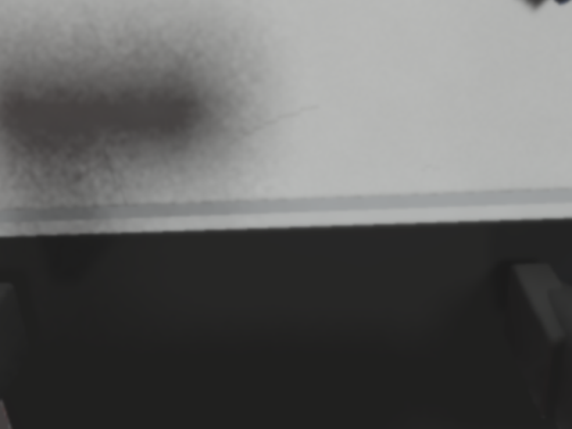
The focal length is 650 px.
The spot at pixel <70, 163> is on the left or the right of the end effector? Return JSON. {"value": "left"}
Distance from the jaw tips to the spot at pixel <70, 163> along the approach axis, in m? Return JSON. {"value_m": 0.018}
